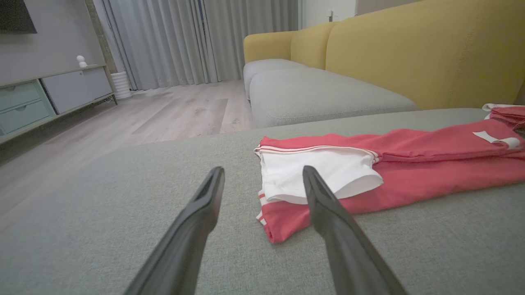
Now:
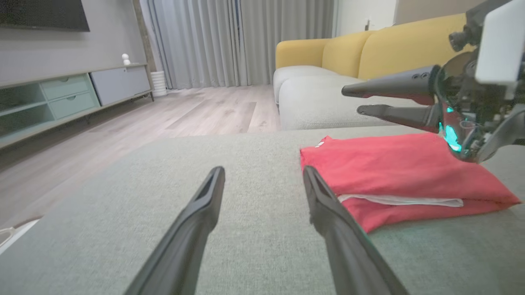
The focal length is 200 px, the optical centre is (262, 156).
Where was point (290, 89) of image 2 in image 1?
[259, 84]
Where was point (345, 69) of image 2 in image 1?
[312, 61]
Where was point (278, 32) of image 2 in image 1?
[245, 25]
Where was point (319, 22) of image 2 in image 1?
[285, 14]
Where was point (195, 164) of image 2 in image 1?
[154, 176]
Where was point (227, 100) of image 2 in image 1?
[197, 98]
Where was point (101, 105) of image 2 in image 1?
[58, 114]
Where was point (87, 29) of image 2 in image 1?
[33, 31]
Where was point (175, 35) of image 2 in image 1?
[135, 32]
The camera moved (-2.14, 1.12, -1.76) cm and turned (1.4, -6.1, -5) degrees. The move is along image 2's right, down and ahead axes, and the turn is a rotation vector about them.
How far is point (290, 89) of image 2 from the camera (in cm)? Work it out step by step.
In image 1: (259, 84)
Lens distortion: small
Corrected for the turn = (259, 84) rotated by (-1.4, 6.1, 5) degrees = (286, 90)
Shift in x = 286 - 290 = -4 px, too small to triangulate
Depth by eye ≈ 116.1 cm
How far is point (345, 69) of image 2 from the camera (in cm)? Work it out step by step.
In image 1: (312, 61)
Lens distortion: small
Corrected for the turn = (312, 61) rotated by (-1.4, 6.1, 5) degrees = (343, 69)
Shift in x = 343 - 345 = -2 px, too small to triangulate
Depth by eye ≈ 172.7 cm
